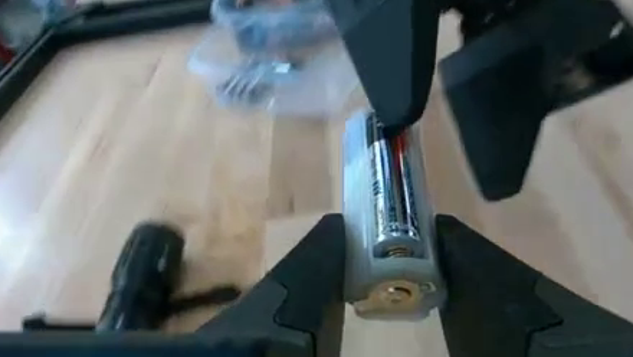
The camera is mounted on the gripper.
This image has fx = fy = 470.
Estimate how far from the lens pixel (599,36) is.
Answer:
Approximately 0.155m
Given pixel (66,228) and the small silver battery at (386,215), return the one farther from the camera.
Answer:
Pixel (66,228)
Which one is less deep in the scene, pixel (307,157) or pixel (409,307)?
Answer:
Pixel (409,307)
